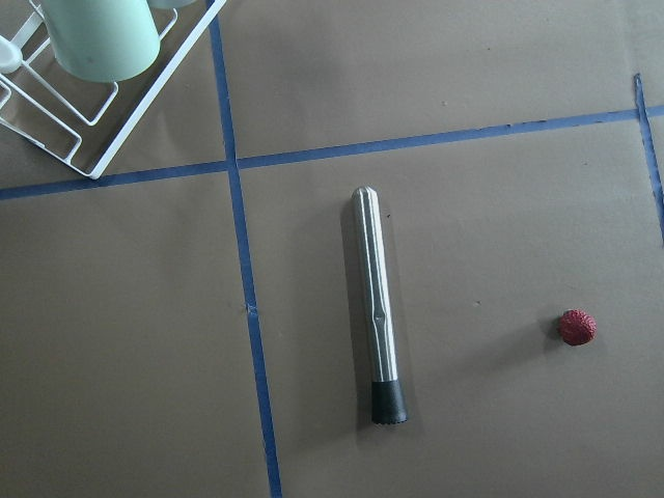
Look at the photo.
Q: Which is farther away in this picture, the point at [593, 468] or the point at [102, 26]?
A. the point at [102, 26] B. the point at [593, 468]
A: B. the point at [593, 468]
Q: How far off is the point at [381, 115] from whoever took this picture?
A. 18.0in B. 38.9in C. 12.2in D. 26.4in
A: A. 18.0in
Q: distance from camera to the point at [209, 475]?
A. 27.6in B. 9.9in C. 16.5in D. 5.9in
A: C. 16.5in
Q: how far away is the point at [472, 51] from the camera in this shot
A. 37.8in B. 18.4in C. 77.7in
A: B. 18.4in
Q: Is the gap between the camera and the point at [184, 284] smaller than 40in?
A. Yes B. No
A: A. Yes
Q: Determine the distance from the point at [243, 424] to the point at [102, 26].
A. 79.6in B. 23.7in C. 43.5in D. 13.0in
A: D. 13.0in
